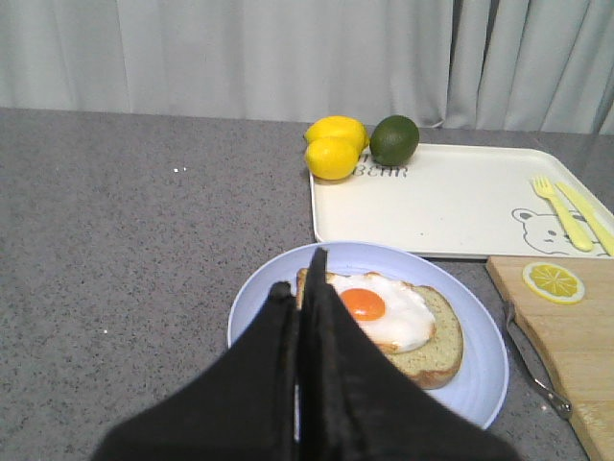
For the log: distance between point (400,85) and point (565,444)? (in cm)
approx. 57.2 centimeters
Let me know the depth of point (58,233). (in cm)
approx. 50.5 centimeters
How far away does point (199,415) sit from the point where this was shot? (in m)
approx. 0.060 meters
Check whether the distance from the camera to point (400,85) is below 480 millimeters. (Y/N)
N
